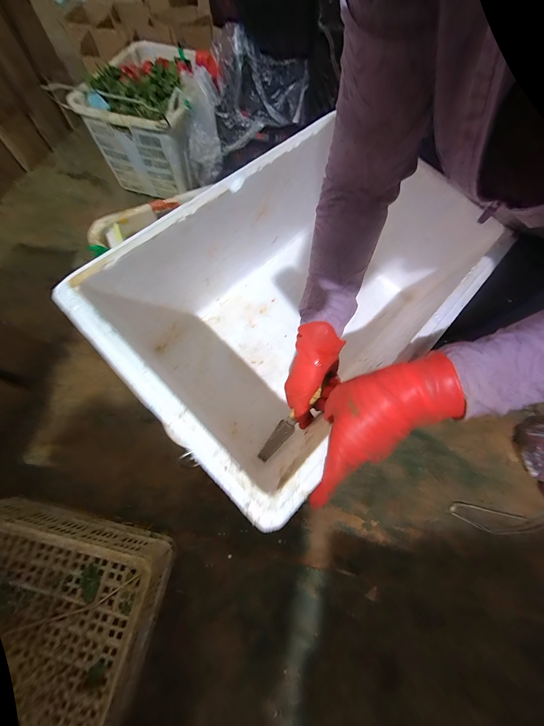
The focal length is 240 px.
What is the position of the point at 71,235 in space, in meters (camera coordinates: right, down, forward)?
(-0.889, -0.565, 1.075)

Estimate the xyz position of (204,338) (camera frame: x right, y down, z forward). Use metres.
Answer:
(-0.135, -0.048, 0.485)

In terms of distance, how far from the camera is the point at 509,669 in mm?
632

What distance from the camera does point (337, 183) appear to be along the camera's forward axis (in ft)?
0.878

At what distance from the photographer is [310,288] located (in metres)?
0.320

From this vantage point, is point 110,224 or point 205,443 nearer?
point 205,443

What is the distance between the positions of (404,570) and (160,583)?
702mm

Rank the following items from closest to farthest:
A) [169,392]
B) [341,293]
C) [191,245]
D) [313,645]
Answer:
[169,392]
[341,293]
[191,245]
[313,645]

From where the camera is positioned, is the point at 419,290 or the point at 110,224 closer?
the point at 419,290

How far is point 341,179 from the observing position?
26.0 centimetres

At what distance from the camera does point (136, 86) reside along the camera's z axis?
1.007 m

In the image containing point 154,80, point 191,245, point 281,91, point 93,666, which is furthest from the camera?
point 281,91

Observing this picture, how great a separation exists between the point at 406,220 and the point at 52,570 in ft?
3.465

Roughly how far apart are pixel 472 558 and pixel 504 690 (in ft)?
0.892

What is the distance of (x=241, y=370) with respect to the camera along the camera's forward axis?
0.473m

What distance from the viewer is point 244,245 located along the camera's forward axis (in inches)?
17.37

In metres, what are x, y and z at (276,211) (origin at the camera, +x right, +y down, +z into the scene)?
(0.008, -0.274, 0.439)

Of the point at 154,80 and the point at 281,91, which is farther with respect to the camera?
the point at 281,91

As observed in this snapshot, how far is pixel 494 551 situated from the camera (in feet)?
2.418

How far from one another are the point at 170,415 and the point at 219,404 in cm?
20.9

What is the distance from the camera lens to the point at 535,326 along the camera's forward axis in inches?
7.92

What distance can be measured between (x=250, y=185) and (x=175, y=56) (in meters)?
1.545

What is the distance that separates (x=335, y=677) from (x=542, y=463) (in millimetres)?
873
